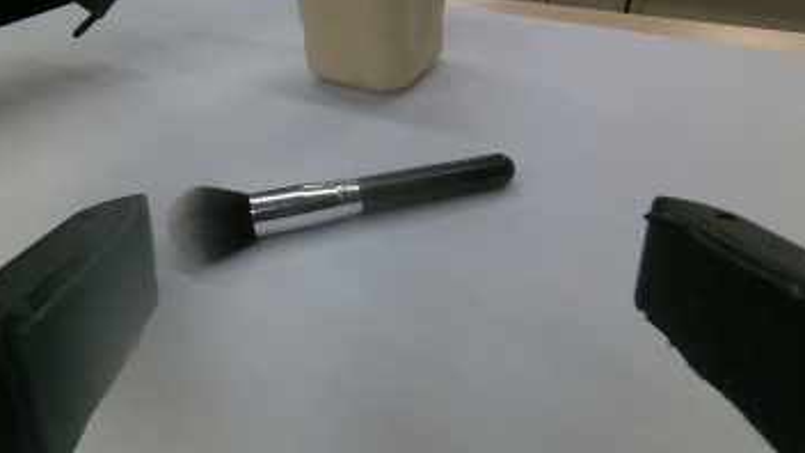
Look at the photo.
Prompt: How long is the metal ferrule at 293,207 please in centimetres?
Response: About 5.0 cm

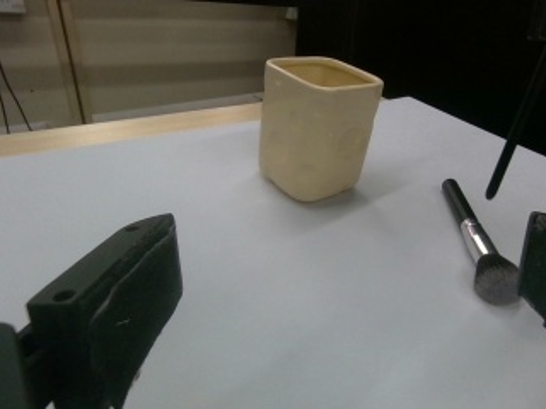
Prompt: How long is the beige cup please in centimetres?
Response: About 13.4 cm

